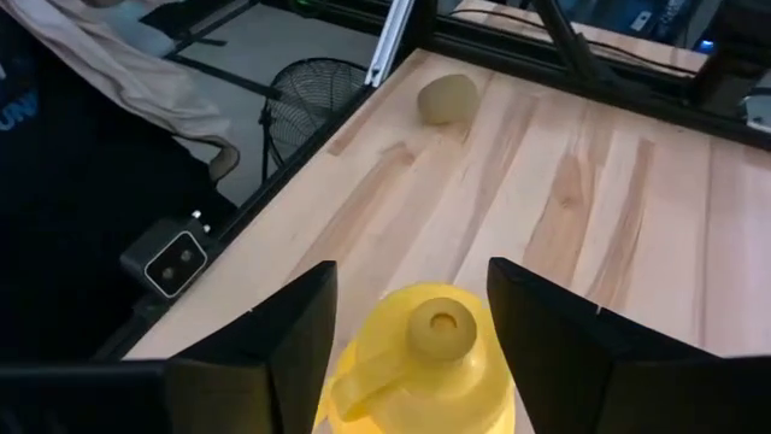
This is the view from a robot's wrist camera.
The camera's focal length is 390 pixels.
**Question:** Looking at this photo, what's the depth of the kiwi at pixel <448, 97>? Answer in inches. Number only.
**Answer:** 16.7

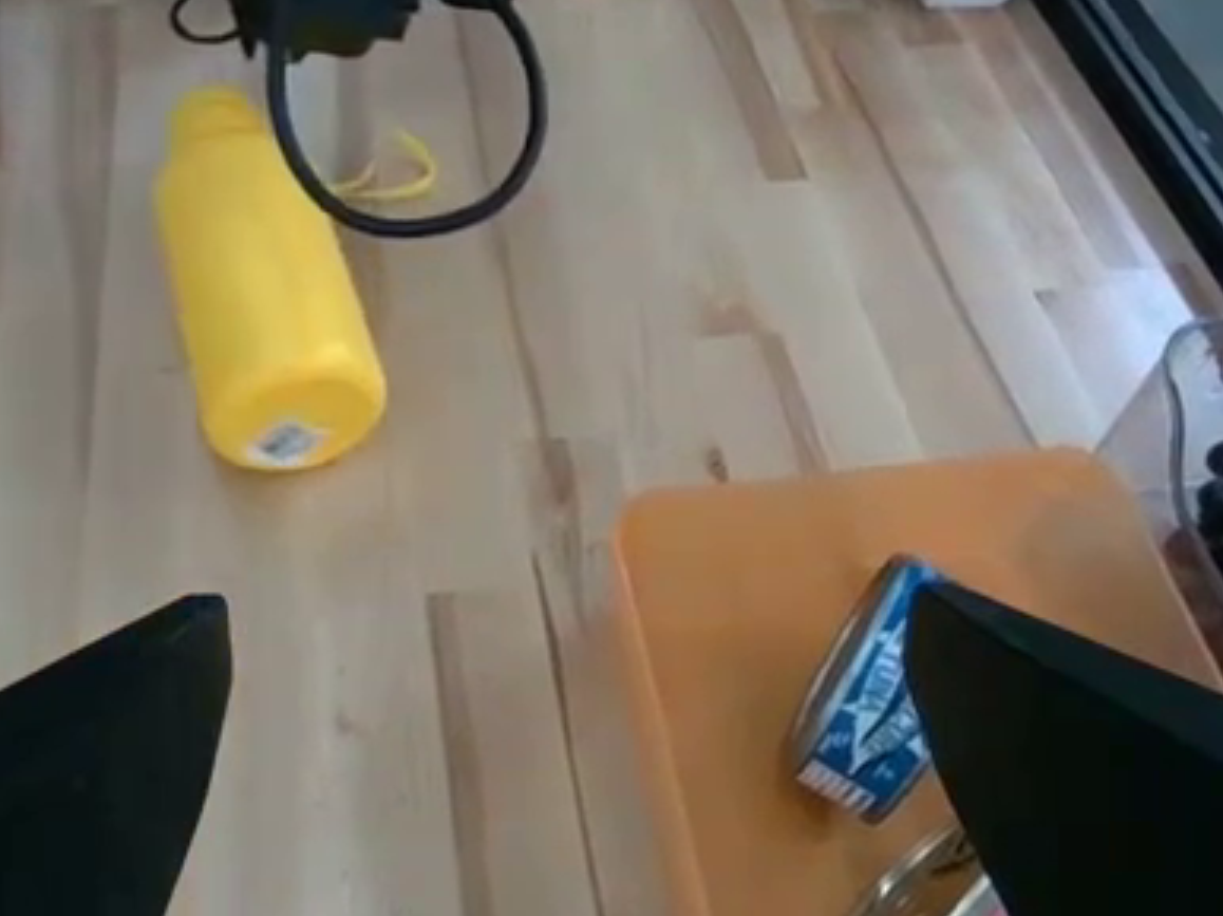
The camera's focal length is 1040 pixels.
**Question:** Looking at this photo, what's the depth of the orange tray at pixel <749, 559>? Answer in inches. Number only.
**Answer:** 15.3

